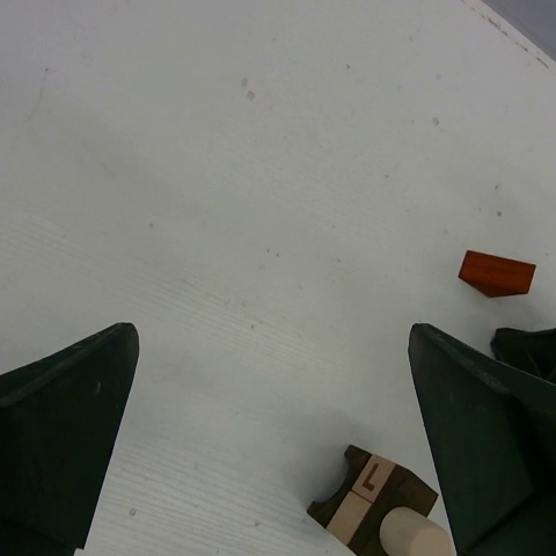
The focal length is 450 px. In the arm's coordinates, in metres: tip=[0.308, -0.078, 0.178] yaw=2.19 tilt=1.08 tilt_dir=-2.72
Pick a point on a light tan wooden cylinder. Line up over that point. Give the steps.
Light tan wooden cylinder: pixel (408, 533)
Going straight down, the gripper lands at: (186, 366)
Error right in the picture ≈ 0.119 m
Error up in the picture ≈ -0.096 m
Picture right, in the arm's axes = (cos(yaw), sin(yaw)) = (cos(2.19), sin(2.19)) = (-0.580, 0.814)
Picture up, in the arm's axes = (-sin(yaw), cos(yaw)) = (-0.814, -0.580)
Move = error right * picture right + error up * picture up = 0.119 * (-0.580, 0.814) + (-0.096) * (-0.814, -0.580) = (0.009, 0.153) m
Target = tip + move = (0.308, -0.078) + (0.009, 0.153) = (0.317, 0.075) m
Length of the move = sqrt(0.009^2 + 0.153^2) = 0.153 m
Already lined up (within 0.02 m)? 0.153 >= 0.02, so no
